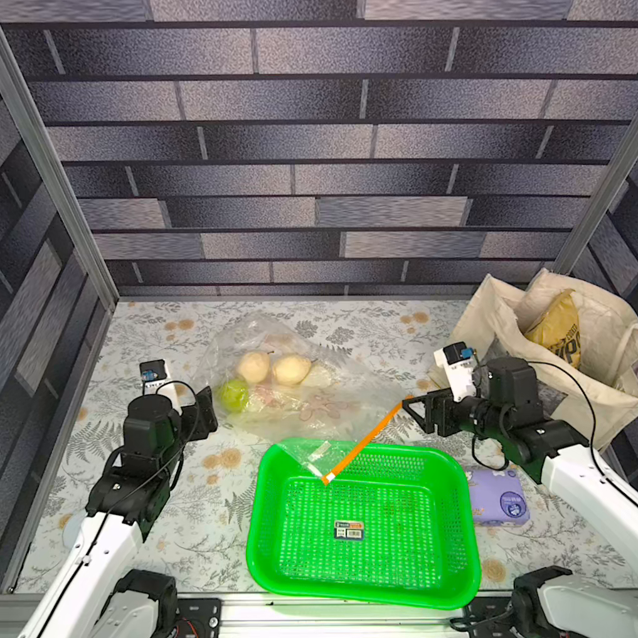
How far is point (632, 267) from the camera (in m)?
0.944
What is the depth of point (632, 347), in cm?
81.5
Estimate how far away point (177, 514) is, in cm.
87.6
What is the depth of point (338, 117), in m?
0.903
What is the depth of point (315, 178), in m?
1.007
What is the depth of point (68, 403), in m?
1.077
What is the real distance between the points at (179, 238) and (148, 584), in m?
0.766
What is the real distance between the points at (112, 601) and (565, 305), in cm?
90.7
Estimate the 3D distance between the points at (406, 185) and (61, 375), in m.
0.902
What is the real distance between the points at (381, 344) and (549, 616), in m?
0.648
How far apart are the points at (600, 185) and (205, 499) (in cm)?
107.6
